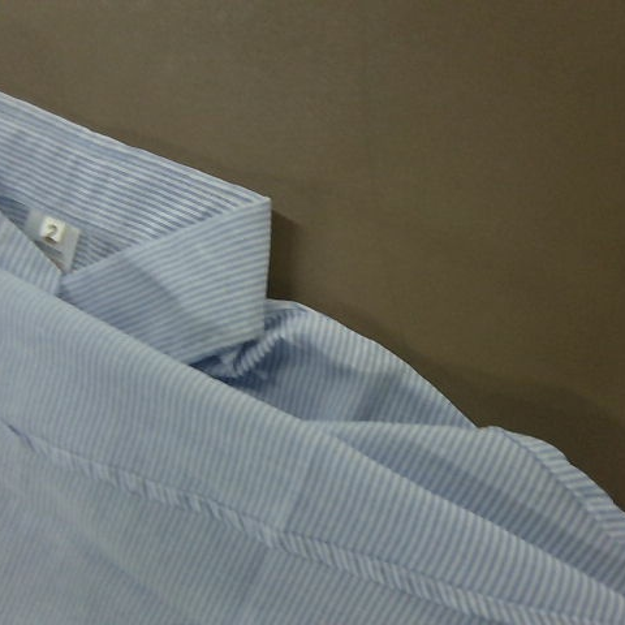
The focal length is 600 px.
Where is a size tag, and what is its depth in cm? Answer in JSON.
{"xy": [54, 235], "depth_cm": 23.2}
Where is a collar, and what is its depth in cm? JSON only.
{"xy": [168, 267], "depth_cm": 21.0}
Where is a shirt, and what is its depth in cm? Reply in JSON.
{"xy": [151, 442], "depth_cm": 20.1}
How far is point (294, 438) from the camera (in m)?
0.182
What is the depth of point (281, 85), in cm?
21.2
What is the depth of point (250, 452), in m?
0.188
